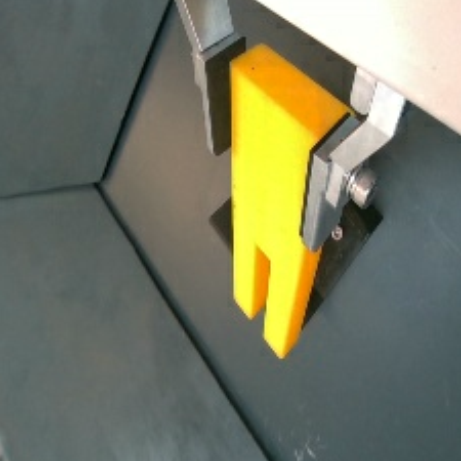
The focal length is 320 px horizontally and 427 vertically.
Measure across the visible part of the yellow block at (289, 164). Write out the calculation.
Real span ≈ 15.4 cm
Opposite edges: (289, 64), (289, 349)
Span in pixels = 349 - 64 = 285 px
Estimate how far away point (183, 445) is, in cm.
34.9
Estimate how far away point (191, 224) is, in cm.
37.5
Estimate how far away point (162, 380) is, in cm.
36.8
